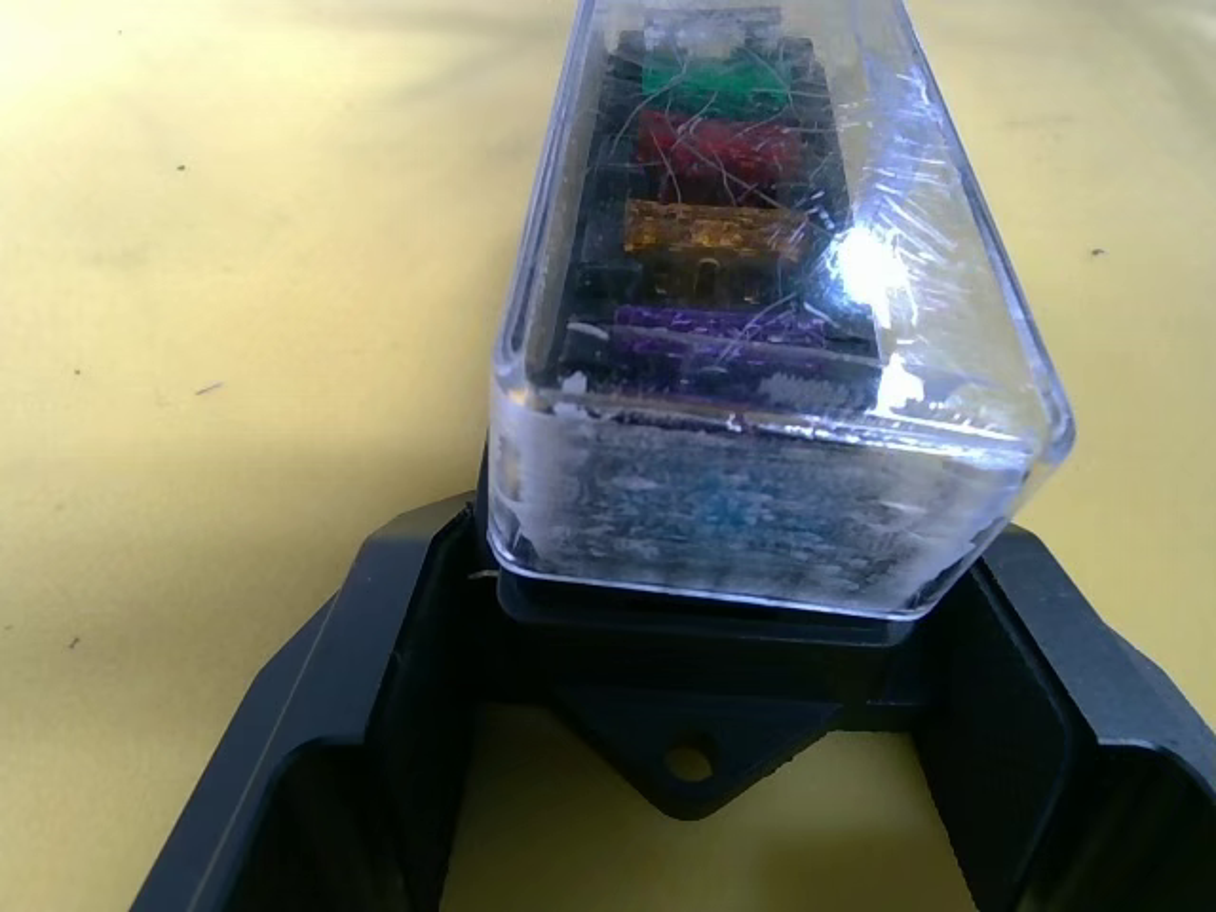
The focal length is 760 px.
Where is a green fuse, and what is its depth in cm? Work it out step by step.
Position in the image: (741, 86)
Opposite edges: (643, 85), (789, 85)
Span in pixels = 789 - 643 = 146 px
Real span: about 1.8 cm
Depth = focal length * real span / span in pixels = 760 * 1.8 / 146 = 9.4 cm
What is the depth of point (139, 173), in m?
0.143
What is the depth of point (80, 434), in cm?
10.9
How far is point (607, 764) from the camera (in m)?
0.079
